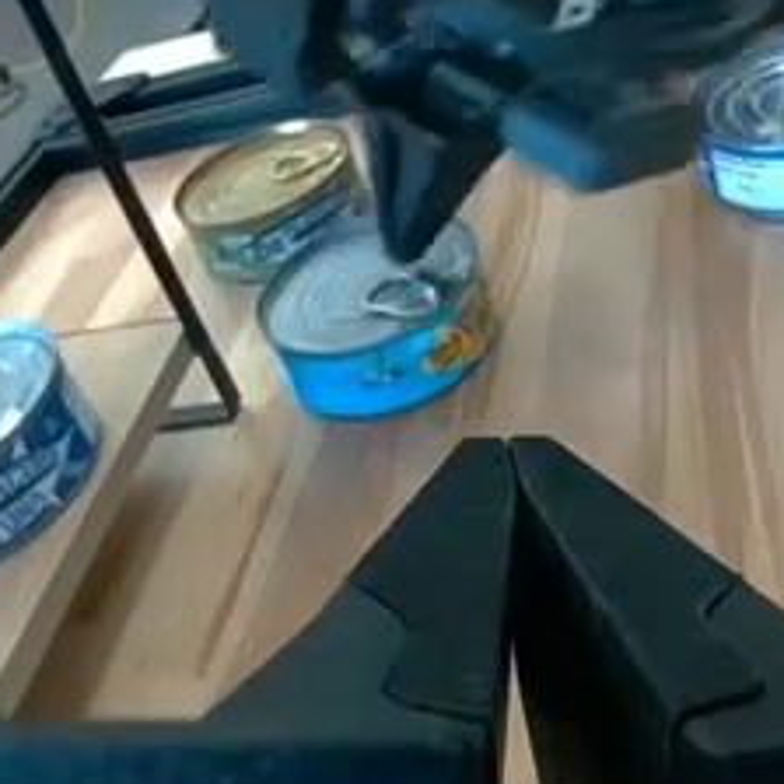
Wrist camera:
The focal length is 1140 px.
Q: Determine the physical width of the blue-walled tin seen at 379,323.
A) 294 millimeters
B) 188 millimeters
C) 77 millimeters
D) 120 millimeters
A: C) 77 millimeters
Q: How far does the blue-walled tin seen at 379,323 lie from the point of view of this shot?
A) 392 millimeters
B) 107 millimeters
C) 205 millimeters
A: A) 392 millimeters
